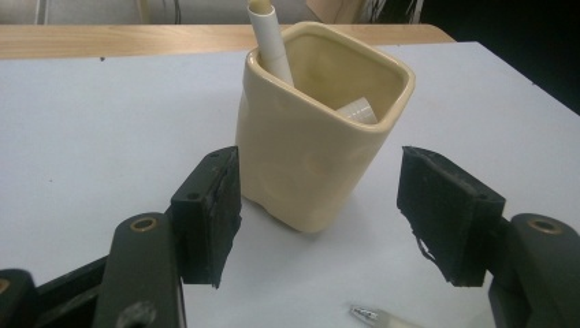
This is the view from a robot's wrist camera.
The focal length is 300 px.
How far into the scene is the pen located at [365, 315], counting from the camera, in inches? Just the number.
7.4

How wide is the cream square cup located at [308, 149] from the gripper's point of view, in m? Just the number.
0.077

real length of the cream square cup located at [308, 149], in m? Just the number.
0.126

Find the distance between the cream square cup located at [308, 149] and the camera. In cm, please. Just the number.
15.3

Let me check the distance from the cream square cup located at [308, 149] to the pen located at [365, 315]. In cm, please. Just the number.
11.7

